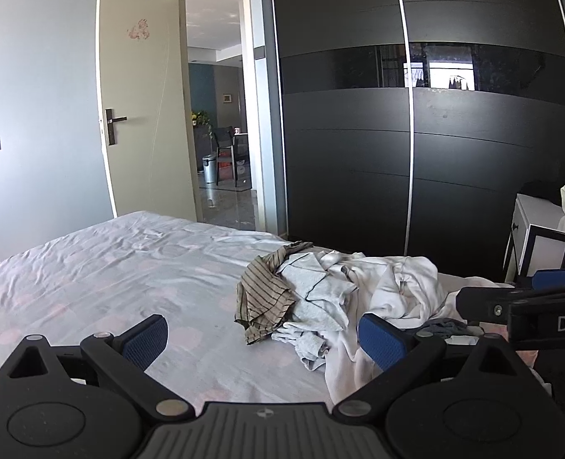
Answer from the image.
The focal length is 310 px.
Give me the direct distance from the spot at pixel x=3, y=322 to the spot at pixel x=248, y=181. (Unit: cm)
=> 421.1 centimetres
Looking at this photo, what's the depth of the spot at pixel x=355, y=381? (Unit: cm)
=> 38.1 centimetres
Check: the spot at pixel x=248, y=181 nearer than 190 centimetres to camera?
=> no
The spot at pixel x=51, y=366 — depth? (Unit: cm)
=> 6.3 centimetres
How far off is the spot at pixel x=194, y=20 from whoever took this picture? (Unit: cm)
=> 348.0 centimetres
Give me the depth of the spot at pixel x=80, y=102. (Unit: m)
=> 1.679 metres
